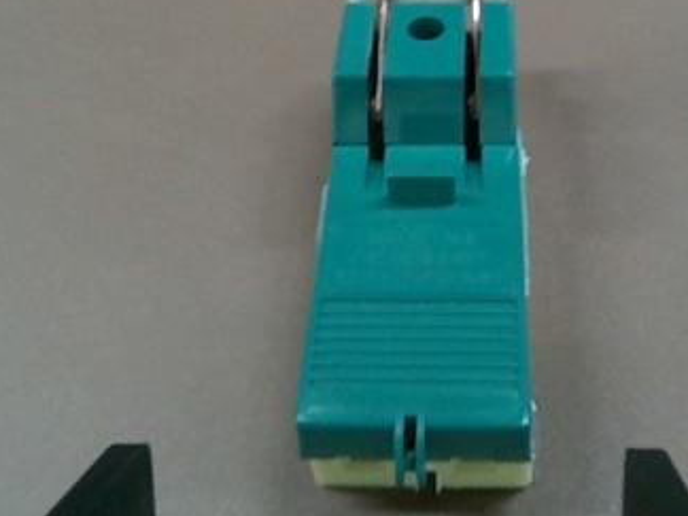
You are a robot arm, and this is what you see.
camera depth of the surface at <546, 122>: 230mm
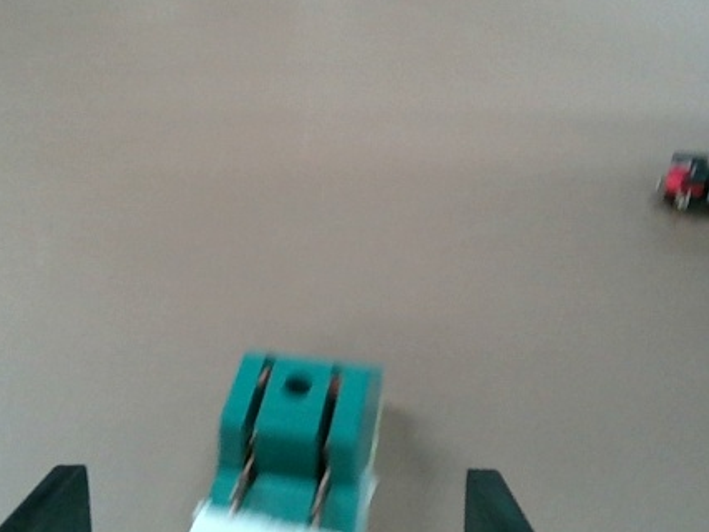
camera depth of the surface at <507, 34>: 483mm
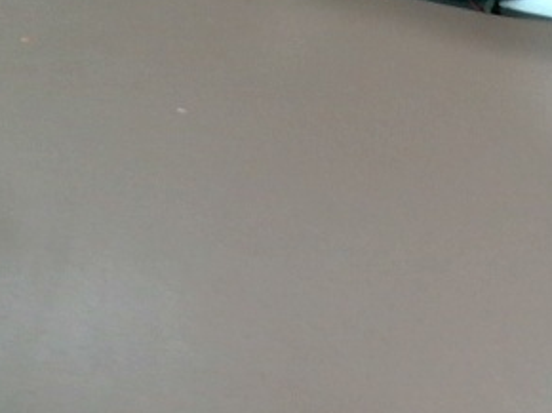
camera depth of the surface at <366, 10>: 577mm
